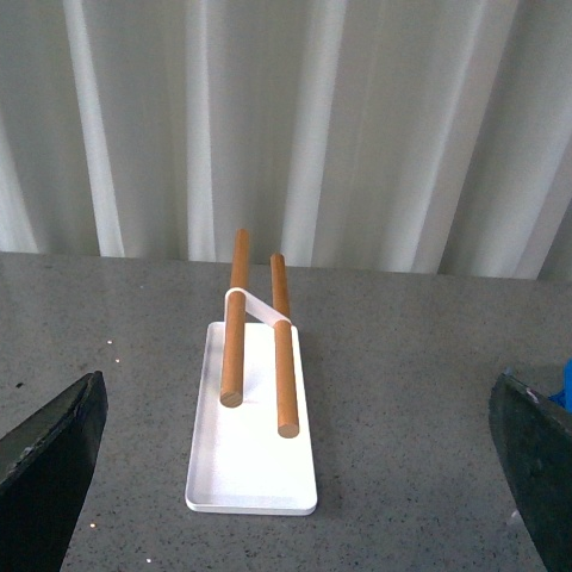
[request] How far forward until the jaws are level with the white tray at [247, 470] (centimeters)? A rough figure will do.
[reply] Approx. 20 centimeters.
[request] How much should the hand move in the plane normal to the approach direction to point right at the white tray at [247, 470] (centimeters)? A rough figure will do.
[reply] Left: 1 centimeter and down: 27 centimeters.
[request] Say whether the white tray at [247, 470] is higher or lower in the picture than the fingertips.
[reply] The white tray at [247, 470] is lower in the picture.
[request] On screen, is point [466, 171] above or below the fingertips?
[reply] Point [466, 171] appears above the fingertips in the camera image.
